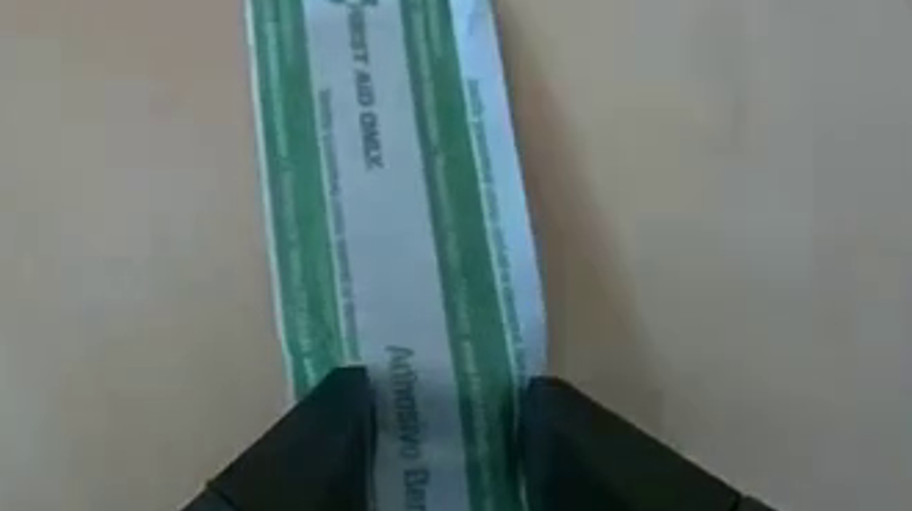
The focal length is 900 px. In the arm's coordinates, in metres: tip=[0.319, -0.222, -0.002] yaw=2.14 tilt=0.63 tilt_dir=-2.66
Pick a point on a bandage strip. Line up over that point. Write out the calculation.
Bandage strip: at (399, 269)
Where the gripper would land: (456, 434)
Gap right in the image ~ -0.007 m
Gap up in the image ~ 0.021 m
Image right, in the arm's axes = (cos(yaw), sin(yaw)) = (cos(2.14), sin(2.14)) = (-0.539, 0.842)
Image up, in the arm's axes = (-sin(yaw), cos(yaw)) = (-0.842, -0.539)
Move = gap right * image right + gap up * image up = -0.007 * (-0.539, 0.842) + 0.021 * (-0.842, -0.539) = (-0.014, -0.017) m
New position = tip + move = (0.319, -0.222) + (-0.014, -0.017) = (0.305, -0.239) m
Length of the move = sqrt((-0.014)**2 + (-0.017)**2) = 0.022 m
Lined up before the move (within 0.02 m)? 0.022 >= 0.02, so no
